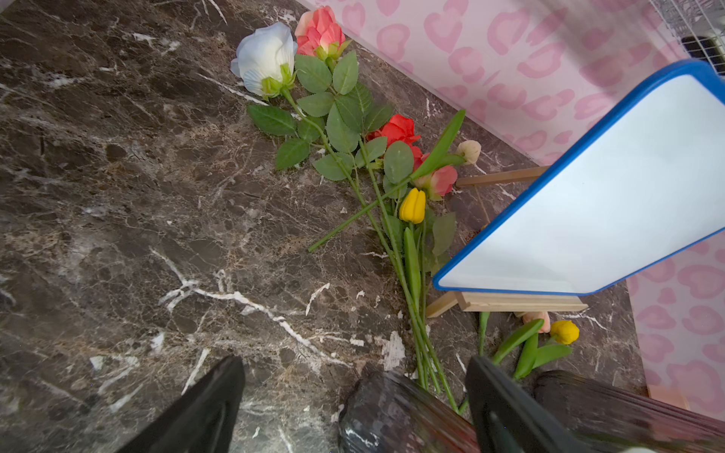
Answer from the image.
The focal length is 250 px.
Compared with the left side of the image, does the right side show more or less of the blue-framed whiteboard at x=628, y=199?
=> more
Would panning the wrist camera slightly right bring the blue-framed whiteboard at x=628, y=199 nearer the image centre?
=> yes
